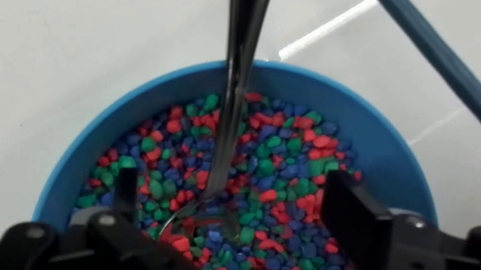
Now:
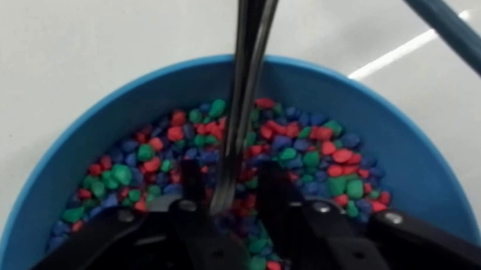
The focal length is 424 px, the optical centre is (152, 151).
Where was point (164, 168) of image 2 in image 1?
[164, 156]
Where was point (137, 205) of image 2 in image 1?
[141, 190]
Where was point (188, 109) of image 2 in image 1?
[184, 104]
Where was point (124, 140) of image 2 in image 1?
[128, 135]
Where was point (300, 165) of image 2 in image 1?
[284, 150]
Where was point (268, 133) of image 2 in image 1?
[256, 124]
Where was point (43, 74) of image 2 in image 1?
[48, 66]
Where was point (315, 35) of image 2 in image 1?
[301, 19]
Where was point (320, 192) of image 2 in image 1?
[301, 173]
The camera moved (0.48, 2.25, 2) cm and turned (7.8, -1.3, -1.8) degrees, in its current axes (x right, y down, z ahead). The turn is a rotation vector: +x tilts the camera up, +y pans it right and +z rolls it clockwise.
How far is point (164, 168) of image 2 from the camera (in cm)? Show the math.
In image 1: (164, 156)
Lens distortion: small
Corrected for the turn = (164, 156) rotated by (-7.8, 1.3, 1.8) degrees = (173, 215)
Shift in y = 215 − 168 = 47 px
Pixels from centre = 215 − 151 = 64 px
Depth = (focal length × move down − pixels from centre × move ahead) ÷ shift = (424 × 2.25 − 64 × 2) ÷ 47 = (954 − 128) ÷ 47 = 826 ÷ 47 = 17.6 cm
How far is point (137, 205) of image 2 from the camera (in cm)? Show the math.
In image 1: (141, 190)
Lens distortion: small
Corrected for the turn = (141, 190) rotated by (-7.8, 1.3, 1.8) degrees = (148, 249)
Shift in y = 249 − 205 = 44 px
Pixels from centre = 249 − 151 = 98 px
Depth = (focal length × move down − pixels from centre × move ahead) ÷ shift = (424 × 2.25 − 98 × 2) ÷ 44 = (954 − 196) ÷ 44 = 758 ÷ 44 = 17.2 cm
